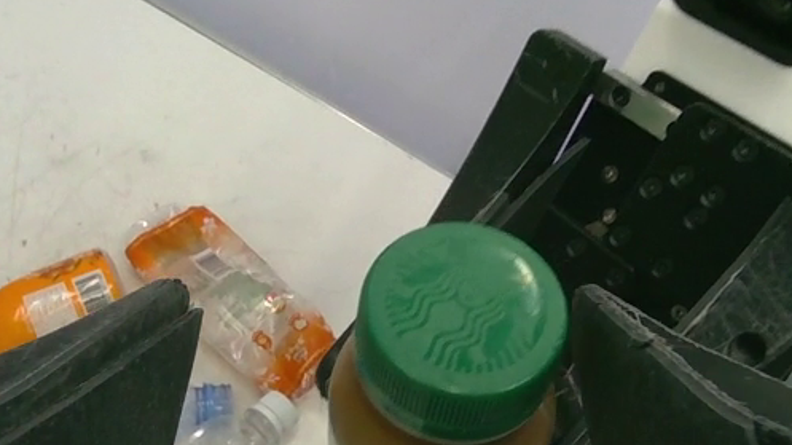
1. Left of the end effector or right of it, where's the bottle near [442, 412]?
right
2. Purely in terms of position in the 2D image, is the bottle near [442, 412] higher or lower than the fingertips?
lower
